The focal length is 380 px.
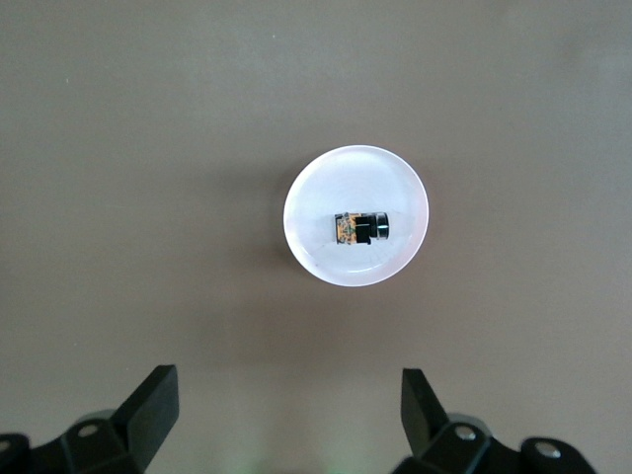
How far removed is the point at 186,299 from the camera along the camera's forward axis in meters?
0.52

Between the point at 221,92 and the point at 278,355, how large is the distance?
36.2 centimetres

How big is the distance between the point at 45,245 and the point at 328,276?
36.5 cm

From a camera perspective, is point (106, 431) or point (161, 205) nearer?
point (106, 431)

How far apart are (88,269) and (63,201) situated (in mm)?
91

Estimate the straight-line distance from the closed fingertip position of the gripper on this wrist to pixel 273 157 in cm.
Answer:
35.0

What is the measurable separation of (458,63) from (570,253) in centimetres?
30.8

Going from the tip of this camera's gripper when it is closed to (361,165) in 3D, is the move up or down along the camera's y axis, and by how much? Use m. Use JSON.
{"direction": "up", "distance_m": 0.151}

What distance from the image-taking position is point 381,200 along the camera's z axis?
495 millimetres

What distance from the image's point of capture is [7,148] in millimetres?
448

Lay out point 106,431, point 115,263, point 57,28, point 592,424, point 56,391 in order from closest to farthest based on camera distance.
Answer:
point 106,431
point 57,28
point 115,263
point 56,391
point 592,424

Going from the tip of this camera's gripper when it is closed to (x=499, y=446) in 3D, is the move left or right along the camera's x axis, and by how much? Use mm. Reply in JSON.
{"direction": "right", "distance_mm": 62}

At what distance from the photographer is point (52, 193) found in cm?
46.6

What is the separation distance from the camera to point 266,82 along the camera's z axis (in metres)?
0.45

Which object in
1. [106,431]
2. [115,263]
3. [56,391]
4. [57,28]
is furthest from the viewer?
[56,391]

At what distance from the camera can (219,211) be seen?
1.596 ft

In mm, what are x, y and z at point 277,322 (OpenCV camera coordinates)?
(-57, 118, 536)

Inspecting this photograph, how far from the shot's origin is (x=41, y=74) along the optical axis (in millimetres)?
427

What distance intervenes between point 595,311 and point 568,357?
0.08 meters

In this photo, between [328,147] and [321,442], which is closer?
[328,147]

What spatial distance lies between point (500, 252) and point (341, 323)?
0.795 feet

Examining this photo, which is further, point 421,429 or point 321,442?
point 321,442

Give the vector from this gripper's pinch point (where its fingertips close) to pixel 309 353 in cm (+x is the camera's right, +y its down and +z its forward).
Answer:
(-0.2, 10.6, 39.0)

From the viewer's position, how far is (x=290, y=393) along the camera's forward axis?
572 mm

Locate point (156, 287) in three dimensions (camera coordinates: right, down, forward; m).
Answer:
(-0.217, 0.066, 0.511)

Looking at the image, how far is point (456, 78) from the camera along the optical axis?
0.46 meters

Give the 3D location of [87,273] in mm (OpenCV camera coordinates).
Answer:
(-304, 45, 499)
